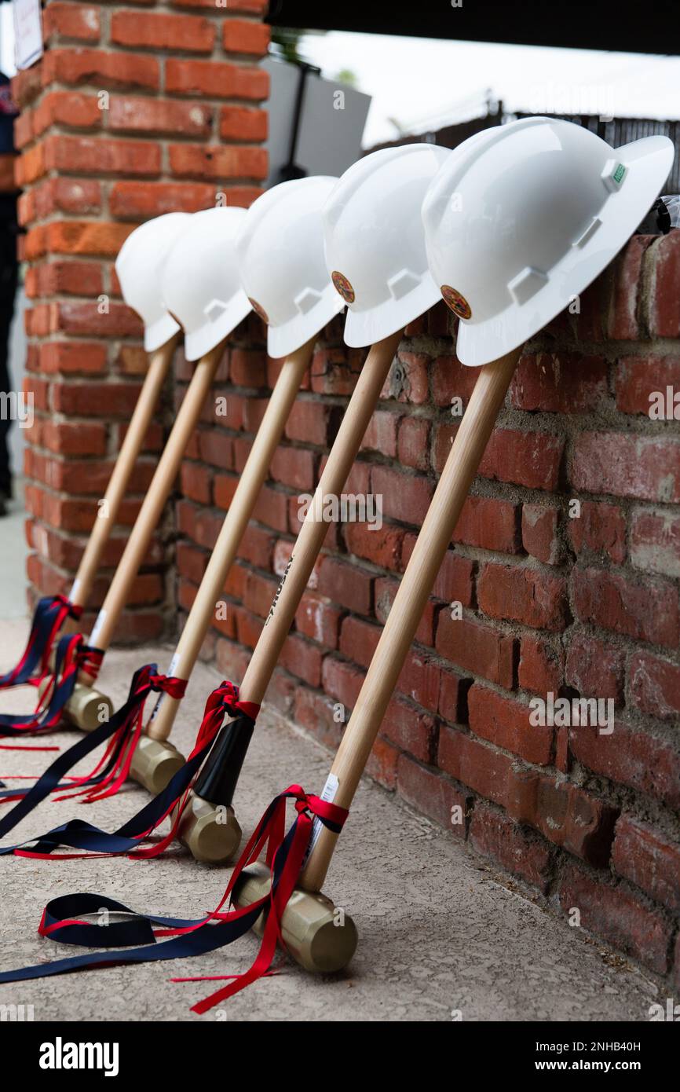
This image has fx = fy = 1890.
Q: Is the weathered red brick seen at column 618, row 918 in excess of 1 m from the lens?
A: yes
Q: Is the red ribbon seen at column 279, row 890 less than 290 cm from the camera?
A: yes
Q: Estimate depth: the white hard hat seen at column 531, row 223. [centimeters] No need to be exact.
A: approximately 180 cm
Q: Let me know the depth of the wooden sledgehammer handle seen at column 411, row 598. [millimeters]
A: approximately 1894 mm
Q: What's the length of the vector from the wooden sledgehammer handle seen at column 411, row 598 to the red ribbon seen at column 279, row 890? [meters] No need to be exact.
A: approximately 0.32 m
